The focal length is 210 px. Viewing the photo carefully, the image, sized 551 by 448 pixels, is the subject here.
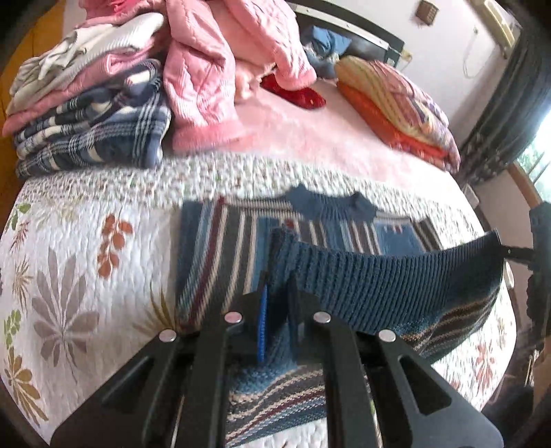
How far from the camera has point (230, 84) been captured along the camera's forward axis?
391 millimetres

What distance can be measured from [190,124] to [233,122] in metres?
0.087

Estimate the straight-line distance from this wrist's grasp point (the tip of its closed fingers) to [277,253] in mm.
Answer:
18

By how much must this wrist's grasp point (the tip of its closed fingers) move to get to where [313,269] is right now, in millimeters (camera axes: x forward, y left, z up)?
(3, -24, 7)

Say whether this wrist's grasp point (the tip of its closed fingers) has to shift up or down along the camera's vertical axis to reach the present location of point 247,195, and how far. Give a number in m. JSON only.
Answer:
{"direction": "up", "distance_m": 0.087}

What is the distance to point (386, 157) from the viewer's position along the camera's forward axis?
2.014ft

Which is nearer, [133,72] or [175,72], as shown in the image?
[133,72]

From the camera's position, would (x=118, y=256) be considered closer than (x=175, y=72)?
Yes

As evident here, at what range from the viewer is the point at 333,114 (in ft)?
2.269

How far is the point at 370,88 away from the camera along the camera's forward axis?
672 millimetres

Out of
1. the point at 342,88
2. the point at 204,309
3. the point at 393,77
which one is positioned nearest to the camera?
the point at 204,309

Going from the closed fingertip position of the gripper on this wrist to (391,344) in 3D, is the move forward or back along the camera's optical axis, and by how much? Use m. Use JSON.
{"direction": "back", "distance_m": 0.073}

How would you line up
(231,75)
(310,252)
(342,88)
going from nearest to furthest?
(310,252)
(231,75)
(342,88)

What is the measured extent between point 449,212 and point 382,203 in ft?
1.181

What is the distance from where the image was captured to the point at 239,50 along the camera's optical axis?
38.4cm

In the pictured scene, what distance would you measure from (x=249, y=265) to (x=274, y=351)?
0.162m

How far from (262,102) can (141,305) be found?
631 millimetres

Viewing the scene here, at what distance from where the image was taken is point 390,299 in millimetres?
131

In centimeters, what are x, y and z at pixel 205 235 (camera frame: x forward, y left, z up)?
(26.7, 9.3, -1.1)

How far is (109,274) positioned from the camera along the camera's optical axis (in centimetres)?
21.1

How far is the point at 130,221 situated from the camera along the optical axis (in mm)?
260

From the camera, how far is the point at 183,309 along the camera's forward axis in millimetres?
212

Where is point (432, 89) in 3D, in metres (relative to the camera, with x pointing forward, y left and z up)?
(1.407, -1.644, 1.446)

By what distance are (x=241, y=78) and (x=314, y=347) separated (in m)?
0.555

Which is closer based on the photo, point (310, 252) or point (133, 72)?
point (310, 252)

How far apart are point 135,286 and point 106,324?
6.7 centimetres

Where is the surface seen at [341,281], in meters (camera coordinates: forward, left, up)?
(0.133, -0.043, -0.036)
